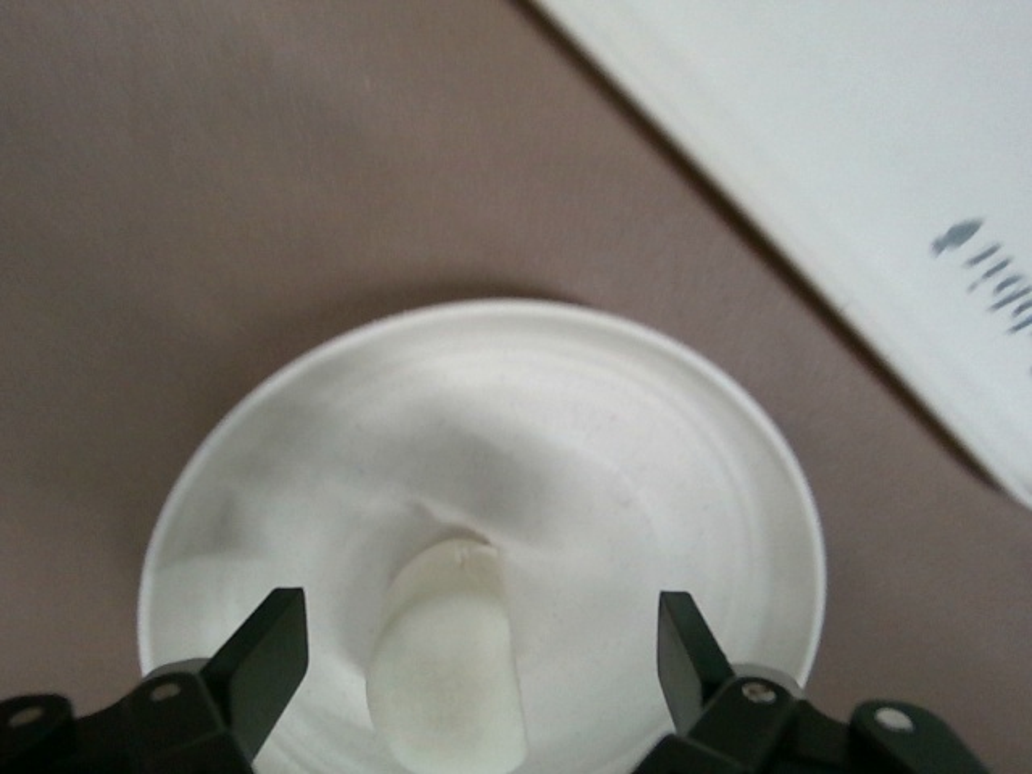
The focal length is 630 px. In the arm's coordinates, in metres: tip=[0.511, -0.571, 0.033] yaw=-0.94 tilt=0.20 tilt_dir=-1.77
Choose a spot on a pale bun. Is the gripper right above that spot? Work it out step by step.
Pale bun: at (447, 669)
Where the gripper would land: (481, 630)
Offset right in the image ~ -0.010 m
Offset up in the image ~ 0.001 m
Image right, in the arm's axes = (cos(yaw), sin(yaw)) = (cos(-0.94), sin(-0.94)) = (0.590, -0.808)
Image up, in the arm's axes = (-sin(yaw), cos(yaw)) = (0.808, 0.590)
Move = offset right * image right + offset up * image up = -0.010 * (0.590, -0.808) + 0.001 * (0.808, 0.590) = (-0.005, 0.009) m
New position = tip + move = (0.511, -0.571) + (-0.005, 0.009) = (0.506, -0.562) m
Distance to move = sqrt((-0.005)**2 + 0.009**2) = 0.010 m
Lined up (within 0.02 m)? 0.010 < 0.02, so yes
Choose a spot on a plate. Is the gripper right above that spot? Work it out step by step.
Plate: at (484, 332)
Where the gripper would land: (481, 630)
Offset right in the image ~ 0.005 m
Offset up in the image ~ 0.076 m
Image right, in the arm's axes = (cos(yaw), sin(yaw)) = (cos(-0.94), sin(-0.94)) = (0.590, -0.808)
Image up, in the arm's axes = (-sin(yaw), cos(yaw)) = (0.808, 0.590)
Move = offset right * image right + offset up * image up = 0.005 * (0.590, -0.808) + 0.076 * (0.808, 0.590) = (0.064, 0.041) m
New position = tip + move = (0.511, -0.571) + (0.064, 0.041) = (0.575, -0.530) m
Distance to move = sqrt(0.064**2 + 0.041**2) = 0.076 m
Lined up (within 0.02 m)? 0.076 >= 0.02, so no
